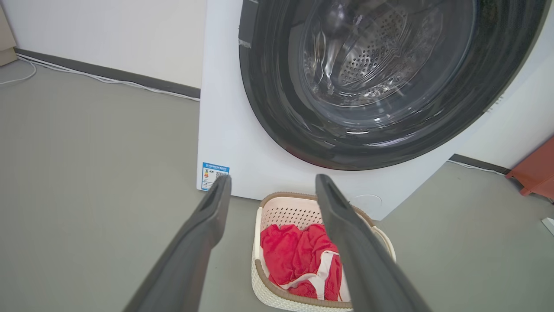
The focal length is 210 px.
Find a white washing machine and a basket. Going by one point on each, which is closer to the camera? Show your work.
White washing machine: at (355, 86), depth ≈ 47.0 cm
Basket: at (287, 208), depth ≈ 58.2 cm
Compare the depths: 47.0 < 58.2
Closer to the camera: white washing machine
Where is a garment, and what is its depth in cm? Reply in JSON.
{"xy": [301, 251], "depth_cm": 55.1}
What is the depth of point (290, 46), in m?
0.369
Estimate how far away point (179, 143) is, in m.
0.755
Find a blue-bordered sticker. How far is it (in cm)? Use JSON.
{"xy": [212, 170], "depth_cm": 59.8}
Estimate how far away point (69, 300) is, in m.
0.386
